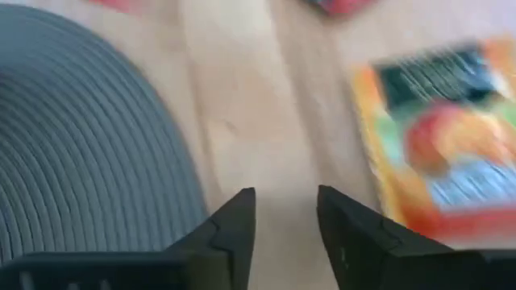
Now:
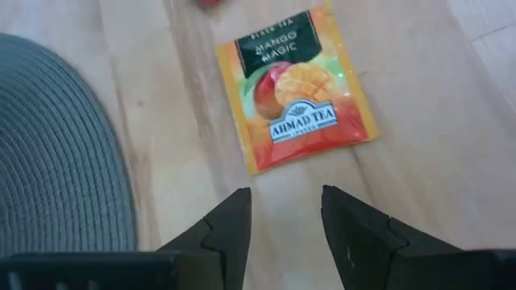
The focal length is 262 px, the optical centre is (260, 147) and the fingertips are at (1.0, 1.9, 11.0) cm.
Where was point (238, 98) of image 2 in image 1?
[380, 142]
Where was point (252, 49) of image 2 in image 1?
[404, 84]
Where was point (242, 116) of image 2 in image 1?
[384, 165]
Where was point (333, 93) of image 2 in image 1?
out of view
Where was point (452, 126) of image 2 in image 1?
out of view
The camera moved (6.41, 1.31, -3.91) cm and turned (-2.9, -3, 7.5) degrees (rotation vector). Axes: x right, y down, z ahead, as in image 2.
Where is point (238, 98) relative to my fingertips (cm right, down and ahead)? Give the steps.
Same point in image 1: (380, 142)
Lens distortion: small
With the camera's turn undone = (380, 142) rotated by (2.9, 3, -7.5) degrees = (395, 111)
Parallax in x = 395 - 238 = 157 px
Pixels from centre = 395 - 260 = 135 px
Depth = (focal length × move right - pixels from centre × move ahead) / parallax = (262 × 6.41 - 135 × (-3.91)) / 157 = (1679.42 - (-527.85)) / 157 = 2207.27 / 157 = 14.1 cm
Right of the camera = (x - centre x) × depth / focal length = (238 - 260) × 14.1 / 262 = -1.2 cm
Down from the camera = (y - centre y) × depth / focal length = (98 - 147) × 14.1 / 262 = -2.6 cm
From the fingertips = (right, down, depth) - fingertips = (-1.2, -2.6, 14.1) - (1.0, 1.9, 11.0) = (-2.2, -4.5, 3.1) cm
Between the fingers? no
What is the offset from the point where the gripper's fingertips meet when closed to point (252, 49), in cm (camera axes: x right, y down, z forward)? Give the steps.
Same point in image 1: (404, 84)
Lens distortion: small
With the camera's turn undone = (404, 84) rotated by (2.9, 3, -7.5) degrees = (414, 48)
Parallax in x = 414 - 252 = 162 px
Pixels from centre = 414 - 260 = 154 px
Depth = (focal length × move right - pixels from centre × move ahead) / parallax = (262 × 6.41 - 154 × (-3.91)) / 162 = (1679.42 - (-602.14)) / 162 = 2281.56 / 162 = 14.1 cm
Right of the camera = (x - centre x) × depth / focal length = (252 - 260) × 14.1 / 262 = -0.4 cm
Down from the camera = (y - centre y) × depth / focal length = (49 - 147) × 14.1 / 262 = -5.3 cm
From the fingertips = (right, down, depth) - fingertips = (-0.4, -5.3, 14.1) - (1.0, 1.9, 11.0) = (-1.4, -7.2, 3.1) cm
Between the fingers? no
